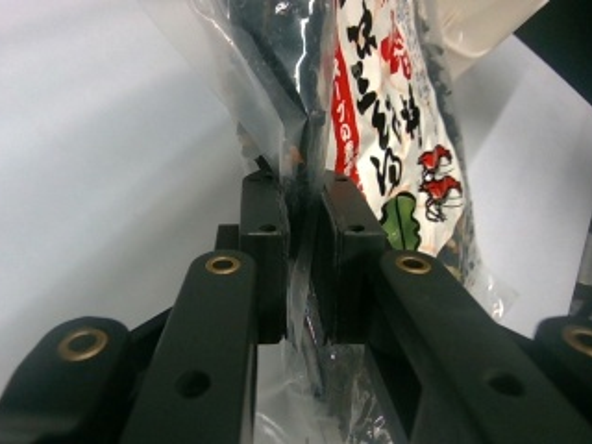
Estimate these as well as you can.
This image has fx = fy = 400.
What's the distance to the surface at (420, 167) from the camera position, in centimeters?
~14.6 cm.
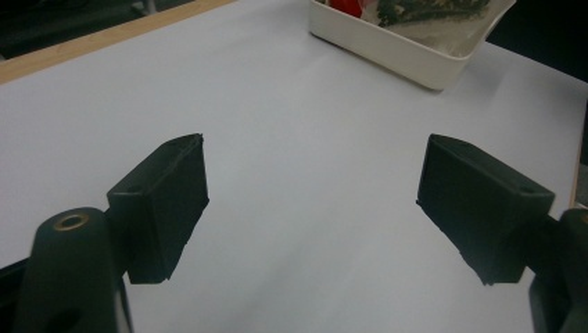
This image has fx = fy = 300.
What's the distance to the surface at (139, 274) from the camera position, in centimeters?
~7.5 cm.
